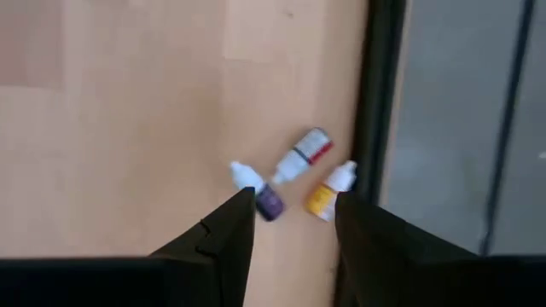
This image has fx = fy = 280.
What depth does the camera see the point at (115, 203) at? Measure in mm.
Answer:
Around 182 millimeters
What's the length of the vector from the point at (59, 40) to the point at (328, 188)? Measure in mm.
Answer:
Around 194 millimeters
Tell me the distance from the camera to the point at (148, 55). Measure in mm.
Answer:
Around 174 millimeters
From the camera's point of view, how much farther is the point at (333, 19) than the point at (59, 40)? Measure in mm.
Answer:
Around 34 millimeters
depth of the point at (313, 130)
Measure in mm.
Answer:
Around 193 millimeters
